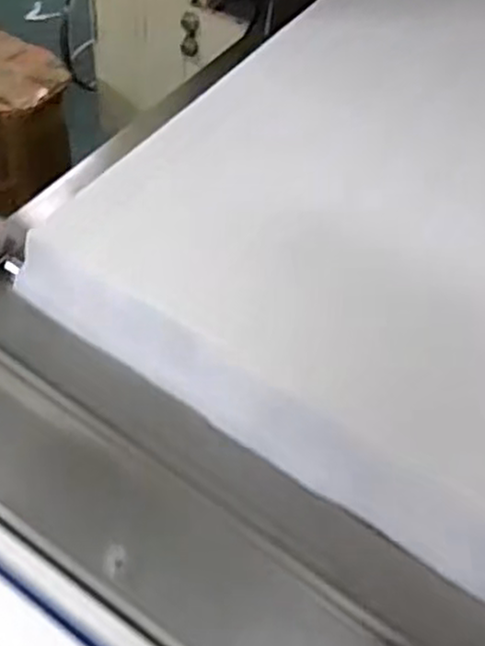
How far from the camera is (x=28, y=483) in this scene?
2.433ft

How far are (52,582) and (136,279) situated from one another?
0.308m

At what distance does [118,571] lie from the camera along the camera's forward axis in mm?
705

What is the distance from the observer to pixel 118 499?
2.429 ft

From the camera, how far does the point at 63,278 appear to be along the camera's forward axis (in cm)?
82.9

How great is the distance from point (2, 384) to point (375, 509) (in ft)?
1.339

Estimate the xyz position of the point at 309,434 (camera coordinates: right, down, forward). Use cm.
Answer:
(6.5, 11.0, 78.6)

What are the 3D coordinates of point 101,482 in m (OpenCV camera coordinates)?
(-0.142, 0.154, 0.749)

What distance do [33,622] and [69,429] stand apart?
0.191 meters

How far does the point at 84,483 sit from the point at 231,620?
18.4 centimetres

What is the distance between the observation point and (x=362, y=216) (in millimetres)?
926

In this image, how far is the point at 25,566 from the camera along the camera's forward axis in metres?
0.688

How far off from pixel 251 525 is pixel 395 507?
0.478 ft

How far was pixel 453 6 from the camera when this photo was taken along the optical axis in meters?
1.298

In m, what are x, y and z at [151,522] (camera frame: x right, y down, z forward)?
(-0.090, 0.186, 0.732)

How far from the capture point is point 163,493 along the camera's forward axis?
2.446 ft

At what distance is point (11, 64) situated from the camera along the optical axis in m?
1.500

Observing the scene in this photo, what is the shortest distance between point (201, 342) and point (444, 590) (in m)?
0.325
